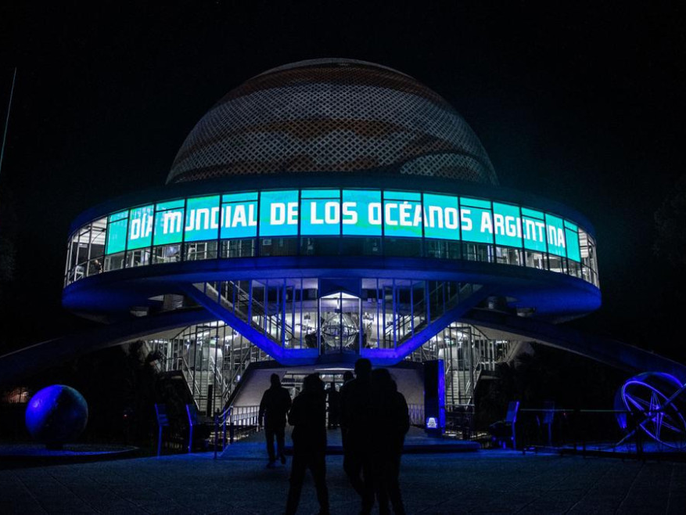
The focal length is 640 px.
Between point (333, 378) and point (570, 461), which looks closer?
point (570, 461)

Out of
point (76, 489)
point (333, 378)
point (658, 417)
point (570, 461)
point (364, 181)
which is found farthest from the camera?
point (333, 378)

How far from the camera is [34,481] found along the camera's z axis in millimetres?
10171

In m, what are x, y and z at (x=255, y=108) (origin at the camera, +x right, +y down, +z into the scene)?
(-4.95, -8.43, 36.17)

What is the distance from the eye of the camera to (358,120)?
34.1 metres

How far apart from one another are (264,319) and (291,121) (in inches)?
461

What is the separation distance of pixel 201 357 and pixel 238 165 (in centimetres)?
1183

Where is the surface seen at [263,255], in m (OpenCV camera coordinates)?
(-3.30, -0.08, 26.72)

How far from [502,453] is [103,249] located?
21.6 m

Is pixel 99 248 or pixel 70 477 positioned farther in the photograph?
pixel 99 248

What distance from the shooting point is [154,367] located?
3610cm

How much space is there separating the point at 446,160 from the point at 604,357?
1377 cm

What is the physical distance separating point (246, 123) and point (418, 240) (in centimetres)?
1394

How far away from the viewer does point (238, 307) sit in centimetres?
3008

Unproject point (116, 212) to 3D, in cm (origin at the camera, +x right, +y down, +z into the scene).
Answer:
(-1032, -206, 2927)

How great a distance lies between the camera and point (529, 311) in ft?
121

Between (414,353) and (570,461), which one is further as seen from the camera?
(414,353)

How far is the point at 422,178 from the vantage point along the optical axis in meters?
26.7

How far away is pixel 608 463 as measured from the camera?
13.0m

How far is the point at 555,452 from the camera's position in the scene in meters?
16.5

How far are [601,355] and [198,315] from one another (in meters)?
21.9

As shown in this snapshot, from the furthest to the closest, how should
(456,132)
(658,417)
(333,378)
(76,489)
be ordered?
1. (456,132)
2. (333,378)
3. (658,417)
4. (76,489)

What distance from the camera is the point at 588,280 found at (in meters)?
31.8
